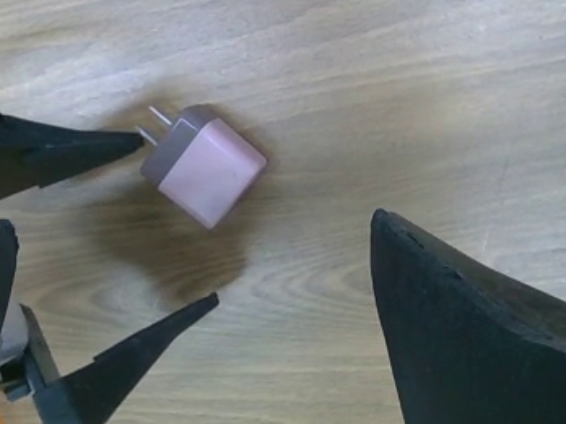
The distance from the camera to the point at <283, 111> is 30.5 centimeters.
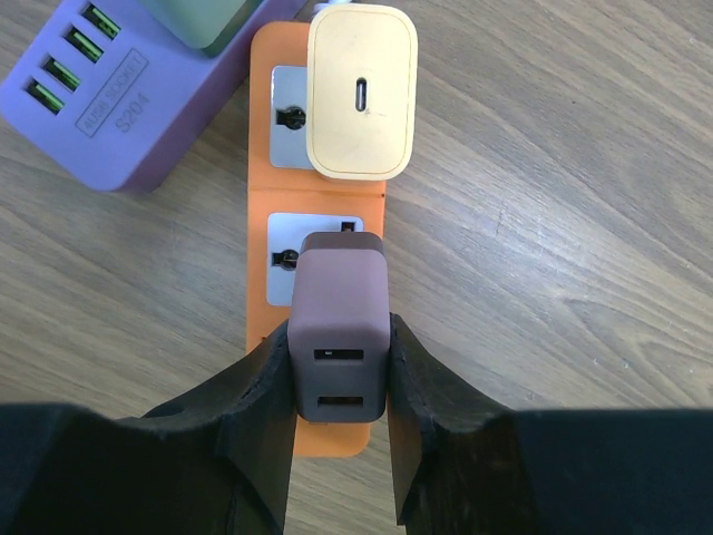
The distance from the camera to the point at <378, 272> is 12.5 centimeters.
